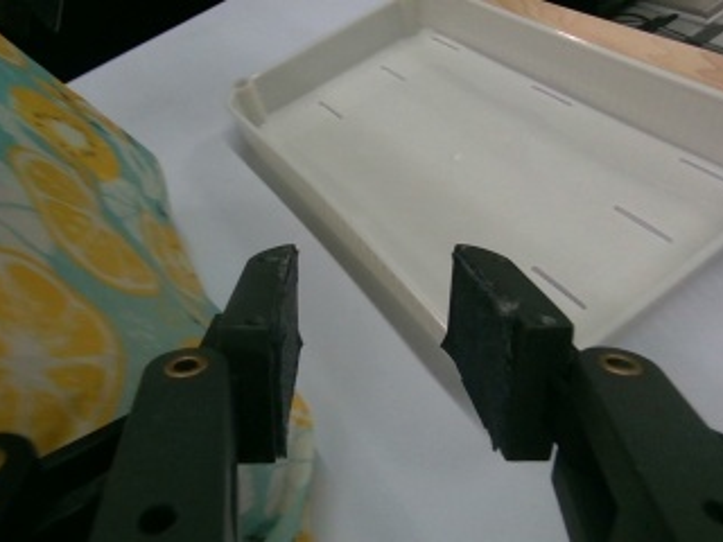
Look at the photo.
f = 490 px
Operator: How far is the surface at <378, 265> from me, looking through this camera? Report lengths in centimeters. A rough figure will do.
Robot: about 26 cm
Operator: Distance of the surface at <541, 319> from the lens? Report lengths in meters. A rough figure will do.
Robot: about 0.08 m
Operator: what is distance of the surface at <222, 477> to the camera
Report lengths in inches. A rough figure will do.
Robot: about 2 in
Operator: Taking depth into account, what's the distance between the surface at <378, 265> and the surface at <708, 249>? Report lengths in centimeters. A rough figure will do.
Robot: about 15 cm
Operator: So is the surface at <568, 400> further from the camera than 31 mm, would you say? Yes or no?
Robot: yes
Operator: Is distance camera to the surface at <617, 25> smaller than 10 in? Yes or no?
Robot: no
